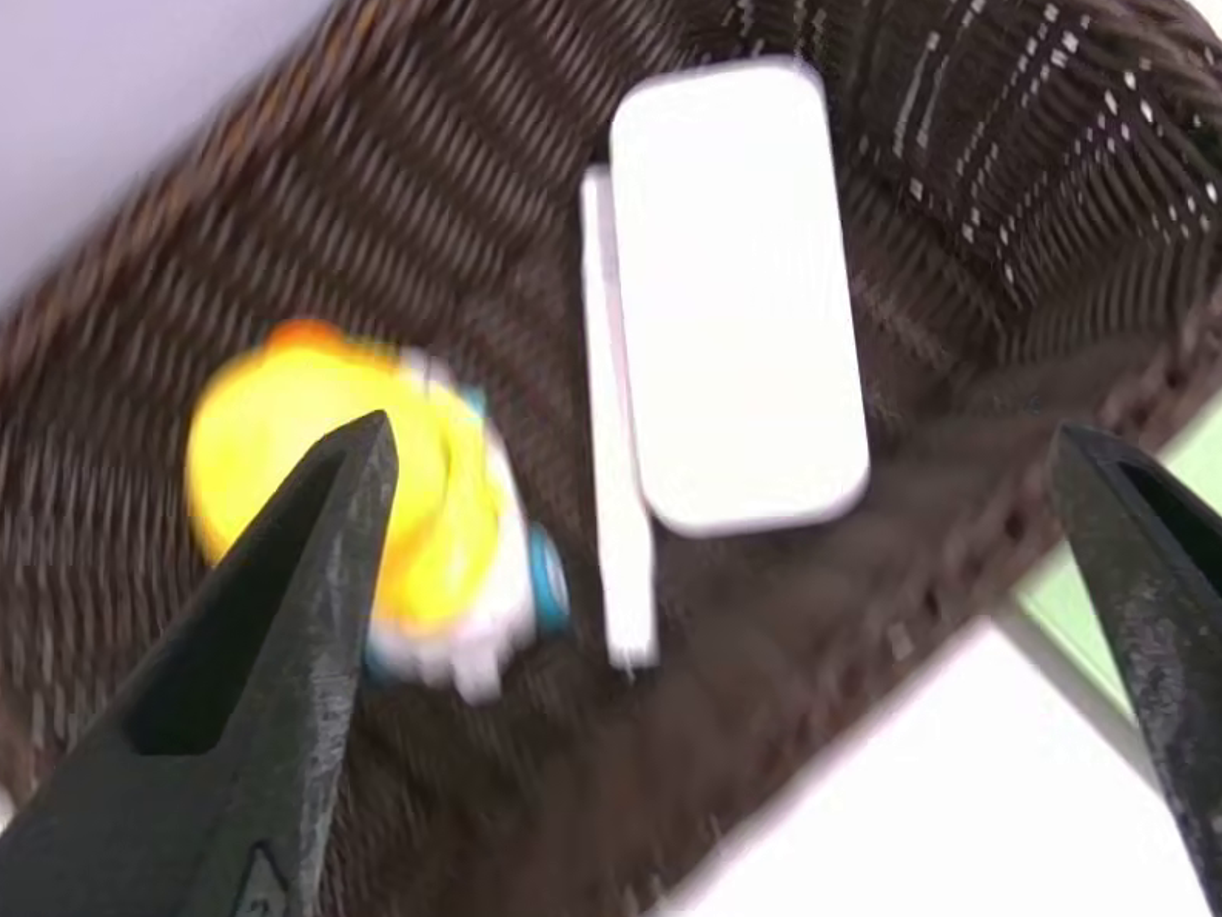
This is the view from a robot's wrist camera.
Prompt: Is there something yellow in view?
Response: Yes, there is a yellow toy in view.

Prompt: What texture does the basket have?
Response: The basket has a ribbed, woven texture.

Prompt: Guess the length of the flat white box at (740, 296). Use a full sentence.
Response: The longest measurement of the flat white box at (740, 296) is around 13.2 centimeters.

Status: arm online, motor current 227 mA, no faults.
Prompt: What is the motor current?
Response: 227 mA

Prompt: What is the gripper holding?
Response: The gripper isn't holding anything.

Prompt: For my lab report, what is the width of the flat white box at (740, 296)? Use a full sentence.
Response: The span of the flat white box at (740, 296) from edge to edge is 6.1 centimeters.

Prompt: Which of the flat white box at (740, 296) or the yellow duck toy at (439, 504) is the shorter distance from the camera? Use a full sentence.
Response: In the comparison between the flat white box at (740, 296) and the yellow duck toy at (439, 504), the closer to the camera is the yellow duck toy.

